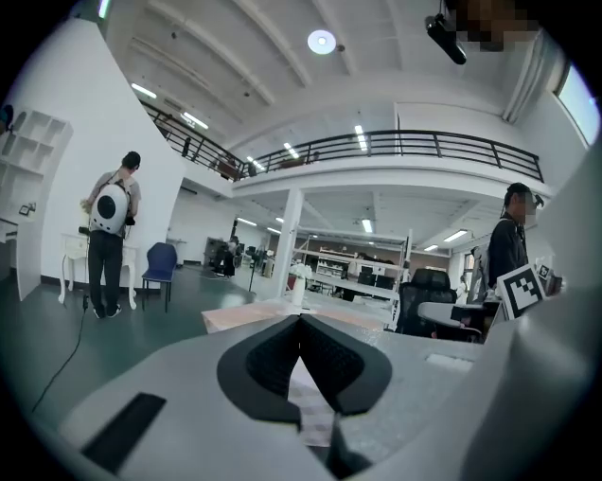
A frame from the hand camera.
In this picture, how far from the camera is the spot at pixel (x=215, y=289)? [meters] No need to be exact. The spot at pixel (x=215, y=289) sits about 2.8 m away.
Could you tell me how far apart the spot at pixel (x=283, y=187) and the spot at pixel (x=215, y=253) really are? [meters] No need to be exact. Close to 3.4 m.
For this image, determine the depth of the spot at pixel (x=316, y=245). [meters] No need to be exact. Somewhere near 6.9 m.
